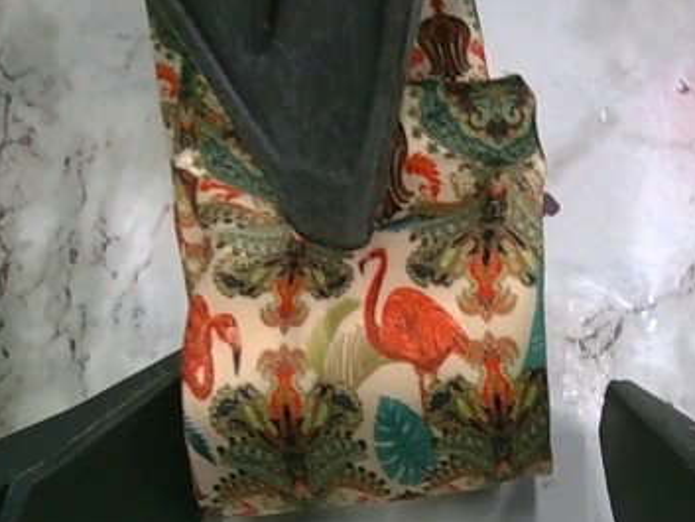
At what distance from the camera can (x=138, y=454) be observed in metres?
0.116

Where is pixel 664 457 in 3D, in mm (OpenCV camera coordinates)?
(45, 28, 104)

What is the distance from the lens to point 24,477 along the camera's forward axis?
8.8 cm

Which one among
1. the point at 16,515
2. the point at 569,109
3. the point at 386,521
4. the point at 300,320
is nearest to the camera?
the point at 16,515

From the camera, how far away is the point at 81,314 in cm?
16.6

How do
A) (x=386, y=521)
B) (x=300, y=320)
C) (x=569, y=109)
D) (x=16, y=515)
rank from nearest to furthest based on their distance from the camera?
(x=16, y=515)
(x=300, y=320)
(x=386, y=521)
(x=569, y=109)

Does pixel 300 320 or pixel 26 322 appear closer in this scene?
pixel 300 320

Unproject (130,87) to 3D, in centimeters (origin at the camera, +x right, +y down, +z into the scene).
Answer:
(-4.9, -3.9, 18.3)

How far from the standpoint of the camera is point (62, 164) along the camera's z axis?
0.579 feet

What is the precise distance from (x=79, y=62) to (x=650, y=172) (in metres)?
0.134

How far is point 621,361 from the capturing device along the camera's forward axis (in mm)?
162

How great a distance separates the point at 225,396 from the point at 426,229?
39mm

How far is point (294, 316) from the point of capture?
0.376 feet

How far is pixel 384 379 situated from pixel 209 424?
2.7 cm

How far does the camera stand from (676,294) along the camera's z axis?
167 millimetres

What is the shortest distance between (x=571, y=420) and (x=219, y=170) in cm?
8.8

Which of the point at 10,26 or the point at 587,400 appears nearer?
the point at 587,400

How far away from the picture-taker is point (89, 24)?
0.188 metres

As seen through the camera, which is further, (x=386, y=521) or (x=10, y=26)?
(x=10, y=26)

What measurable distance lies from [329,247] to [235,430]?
0.102 feet

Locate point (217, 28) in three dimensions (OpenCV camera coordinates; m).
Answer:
(-0.020, -0.037, 0.127)

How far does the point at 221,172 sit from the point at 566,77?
96mm

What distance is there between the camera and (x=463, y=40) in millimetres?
174
